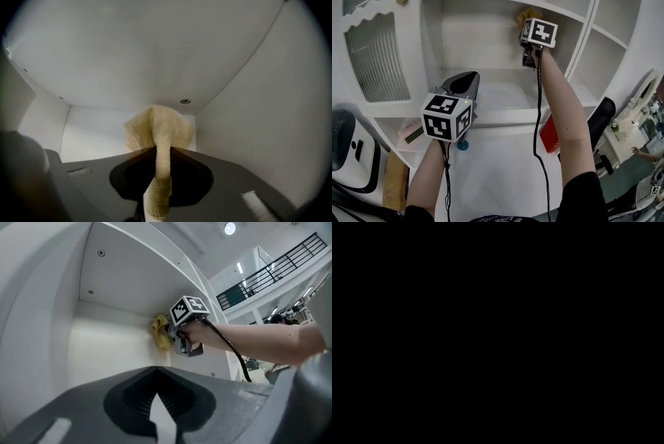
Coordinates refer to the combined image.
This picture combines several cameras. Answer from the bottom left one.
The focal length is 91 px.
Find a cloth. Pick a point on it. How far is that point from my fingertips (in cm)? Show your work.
Where the fingertips would meet: at (161, 363), depth ~ 11.0 cm
Cloth: at (160, 331), depth ~ 37.5 cm
Ahead = object depth - fingertip depth = 37.5 - 11.0 = 26.5 cm
Right of the fingertips ~ 1.5 cm
Down from the fingertips ~ -0.9 cm
Distance = sqrt(ahead**2 + right**2 + down**2) = sqrt(26.5**2 + 1.5**2 + (-0.9)**2) = 26.6 cm
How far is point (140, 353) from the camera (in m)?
0.327
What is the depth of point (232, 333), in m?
0.166
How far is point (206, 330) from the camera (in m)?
0.209
